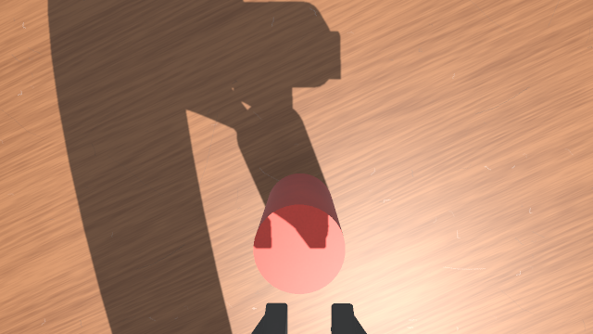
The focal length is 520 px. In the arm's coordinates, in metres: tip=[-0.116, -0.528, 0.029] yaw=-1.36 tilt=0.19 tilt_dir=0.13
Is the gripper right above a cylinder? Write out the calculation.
Cylinder: pixel (299, 236)
Going straight down, the gripper lands at: (308, 277)
Gap right in the picture ≈ -0.004 m
Gap up in the picture ≈ 0.016 m
Picture right, in the arm's axes = (cos(yaw), sin(yaw)) = (cos(-1.36), sin(-1.36)) = (0.209, -0.978)
Picture up, in the arm's axes = (-sin(yaw), cos(yaw)) = (0.978, 0.209)
Move = gap right * picture right + gap up * picture up = -0.004 * (0.209, -0.978) + 0.016 * (0.978, 0.209) = (0.015, 0.007) m
Goal = tip + move = (-0.116, -0.528) + (0.015, 0.007) = (-0.101, -0.521) m
Distance to move = sqrt(0.015^2 + 0.007^2) = 0.017 m
Lined up (within 0.02 m)? 0.017 < 0.02, so yes
